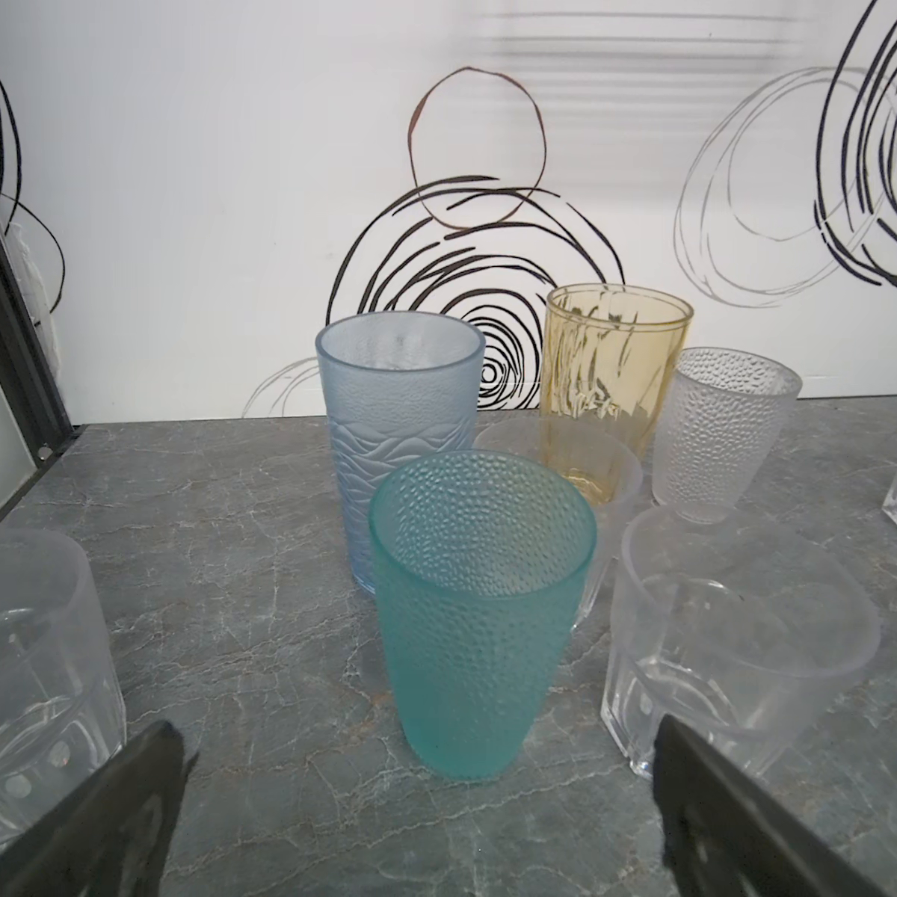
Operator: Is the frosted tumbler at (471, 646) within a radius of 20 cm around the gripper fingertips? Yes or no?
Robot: Yes
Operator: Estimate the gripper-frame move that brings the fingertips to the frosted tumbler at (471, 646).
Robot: Right 1.8 cm, down 3.4 cm, forward 5.5 cm
